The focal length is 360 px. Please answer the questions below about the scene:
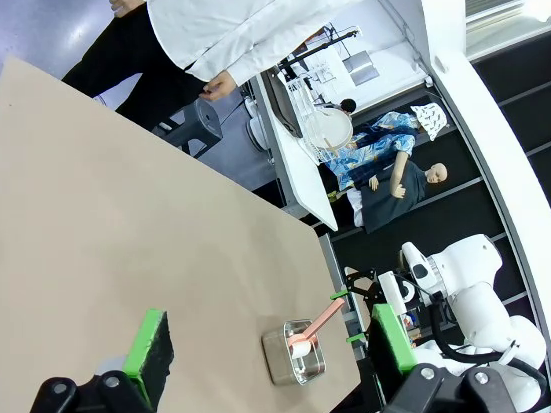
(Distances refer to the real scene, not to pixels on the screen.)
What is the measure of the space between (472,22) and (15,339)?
3.978 m

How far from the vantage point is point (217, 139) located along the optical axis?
2094mm

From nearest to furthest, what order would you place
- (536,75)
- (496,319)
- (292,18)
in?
(496,319), (292,18), (536,75)

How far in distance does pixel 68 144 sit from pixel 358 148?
197.1 cm

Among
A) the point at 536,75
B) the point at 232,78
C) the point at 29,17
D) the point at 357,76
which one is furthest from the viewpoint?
the point at 357,76

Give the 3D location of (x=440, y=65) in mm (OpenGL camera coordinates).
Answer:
(1633, 1396, -3161)

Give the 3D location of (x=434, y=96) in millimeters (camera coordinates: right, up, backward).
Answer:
(1566, 1086, -3241)

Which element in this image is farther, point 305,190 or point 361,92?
point 361,92

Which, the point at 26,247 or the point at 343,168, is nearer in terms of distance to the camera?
the point at 26,247

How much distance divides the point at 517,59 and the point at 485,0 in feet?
2.196

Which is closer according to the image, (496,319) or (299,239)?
(496,319)

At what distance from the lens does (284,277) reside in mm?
898

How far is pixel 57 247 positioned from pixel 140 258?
0.134 m

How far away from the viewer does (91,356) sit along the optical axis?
0.325 m

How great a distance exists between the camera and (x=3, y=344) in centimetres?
23.9

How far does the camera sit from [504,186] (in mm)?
2730

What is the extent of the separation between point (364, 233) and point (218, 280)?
293.9 cm

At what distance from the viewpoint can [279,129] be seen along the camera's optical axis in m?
1.561

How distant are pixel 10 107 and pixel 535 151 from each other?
3.514 meters

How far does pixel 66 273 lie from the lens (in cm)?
34.1

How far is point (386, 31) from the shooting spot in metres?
3.572

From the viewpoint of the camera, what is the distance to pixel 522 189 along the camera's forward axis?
265.2 centimetres

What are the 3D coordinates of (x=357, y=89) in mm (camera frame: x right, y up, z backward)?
(868, 1235, -3645)
